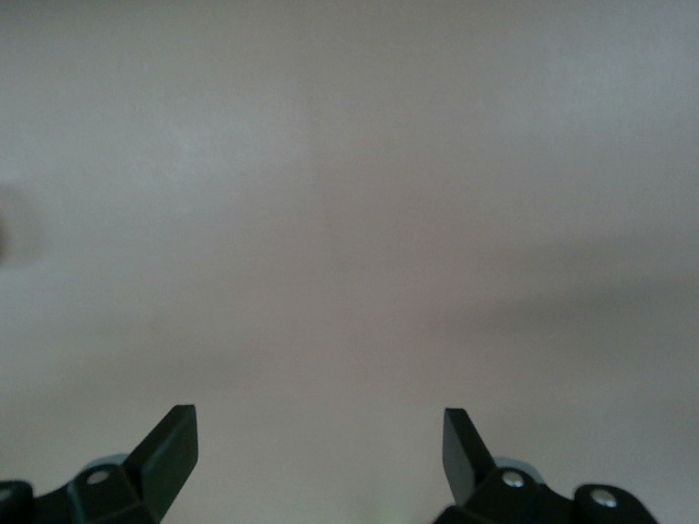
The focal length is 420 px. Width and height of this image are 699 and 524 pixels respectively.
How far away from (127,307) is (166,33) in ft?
1.197

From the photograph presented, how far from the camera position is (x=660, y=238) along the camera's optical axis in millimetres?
523

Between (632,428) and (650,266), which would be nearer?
(650,266)

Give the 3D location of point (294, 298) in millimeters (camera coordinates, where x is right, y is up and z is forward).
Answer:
(-78, -47, 572)

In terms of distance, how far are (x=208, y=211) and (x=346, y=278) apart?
0.204 metres

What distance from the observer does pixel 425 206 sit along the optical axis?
537mm

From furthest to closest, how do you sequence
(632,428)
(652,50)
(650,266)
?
(632,428) > (650,266) > (652,50)

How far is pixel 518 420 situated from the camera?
1.918ft

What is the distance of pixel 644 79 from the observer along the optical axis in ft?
1.609

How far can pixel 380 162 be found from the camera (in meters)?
0.530

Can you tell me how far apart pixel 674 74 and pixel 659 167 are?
0.105m

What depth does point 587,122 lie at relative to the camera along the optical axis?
504 millimetres

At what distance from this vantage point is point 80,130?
0.548 meters

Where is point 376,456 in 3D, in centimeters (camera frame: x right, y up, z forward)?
(3.5, -28.1, 61.1)

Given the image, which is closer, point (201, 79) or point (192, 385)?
point (201, 79)

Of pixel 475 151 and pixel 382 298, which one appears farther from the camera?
pixel 382 298

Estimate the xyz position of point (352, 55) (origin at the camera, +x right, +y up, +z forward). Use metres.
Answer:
(0.000, 0.252, 0.508)

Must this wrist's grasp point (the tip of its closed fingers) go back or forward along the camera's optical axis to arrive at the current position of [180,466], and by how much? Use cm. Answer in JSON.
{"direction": "back", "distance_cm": 2.8}

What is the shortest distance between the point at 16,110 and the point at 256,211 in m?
0.341

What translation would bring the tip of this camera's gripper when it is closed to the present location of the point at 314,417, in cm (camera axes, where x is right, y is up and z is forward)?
(-4.4, -16.1, 44.1)

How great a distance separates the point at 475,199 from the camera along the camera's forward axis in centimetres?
53.1

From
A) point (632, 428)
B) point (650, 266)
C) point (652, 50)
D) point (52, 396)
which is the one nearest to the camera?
point (652, 50)

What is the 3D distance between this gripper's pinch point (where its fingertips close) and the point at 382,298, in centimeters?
40.4

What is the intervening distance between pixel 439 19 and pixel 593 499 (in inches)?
20.76

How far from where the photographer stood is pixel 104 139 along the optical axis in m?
0.548

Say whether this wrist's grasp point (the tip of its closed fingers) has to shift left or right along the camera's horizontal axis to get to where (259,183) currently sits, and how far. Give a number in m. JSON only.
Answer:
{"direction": "left", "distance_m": 0.109}

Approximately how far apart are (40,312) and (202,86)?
1.309ft
